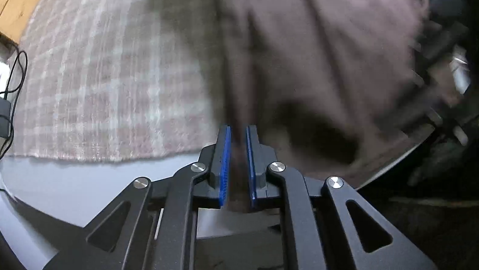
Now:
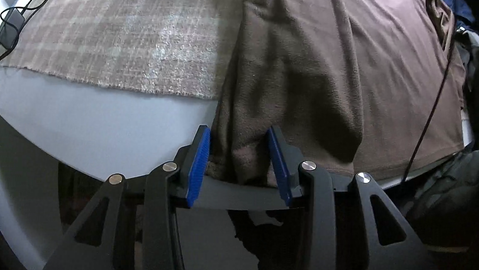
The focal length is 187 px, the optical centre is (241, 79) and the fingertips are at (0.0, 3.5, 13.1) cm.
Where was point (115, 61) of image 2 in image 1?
[117, 133]
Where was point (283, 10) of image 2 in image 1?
[261, 34]
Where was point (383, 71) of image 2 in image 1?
[370, 60]
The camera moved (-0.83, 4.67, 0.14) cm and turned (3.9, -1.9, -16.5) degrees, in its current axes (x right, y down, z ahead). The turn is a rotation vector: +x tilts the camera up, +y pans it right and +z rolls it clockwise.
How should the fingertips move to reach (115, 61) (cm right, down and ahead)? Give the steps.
Match in image 1: (117, 133)
Lens distortion: too large to triangulate
Depth ≈ 15.7 cm
Right of the camera ≈ -12.7 cm
Down from the camera ≈ -1.7 cm
Offset = (right, down, depth) - fingertips = (-12.7, -1.7, 15.7) - (0.0, 3.5, 13.1) = (-12.7, -5.2, 2.6) cm
Between the fingers? no
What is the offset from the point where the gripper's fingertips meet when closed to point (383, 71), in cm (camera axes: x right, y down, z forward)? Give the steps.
Match in image 1: (370, 60)
Lens distortion: too large to triangulate
Depth ≈ 17.7 cm
Right of the camera ≈ 17.0 cm
Down from the camera ≈ -0.9 cm
Offset = (right, down, depth) - fingertips = (17.0, -0.9, 17.7) - (0.0, 3.5, 13.1) = (17.0, -4.4, 4.6) cm
Between the fingers? no
